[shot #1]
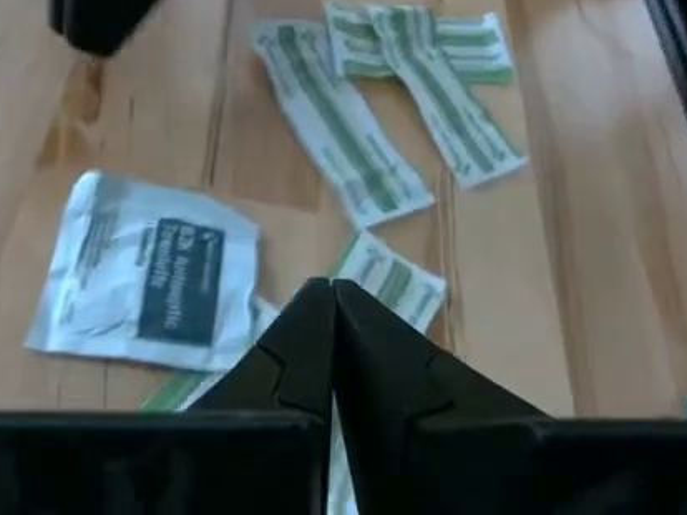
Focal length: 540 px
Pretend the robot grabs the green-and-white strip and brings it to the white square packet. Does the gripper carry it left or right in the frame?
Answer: left
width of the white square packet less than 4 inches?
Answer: yes
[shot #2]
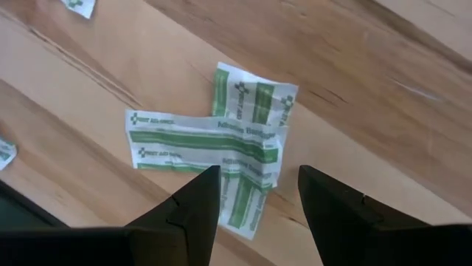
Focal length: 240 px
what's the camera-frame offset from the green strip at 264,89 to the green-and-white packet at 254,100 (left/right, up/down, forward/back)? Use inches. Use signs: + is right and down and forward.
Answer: (-0.1, 0.2, 0.2)
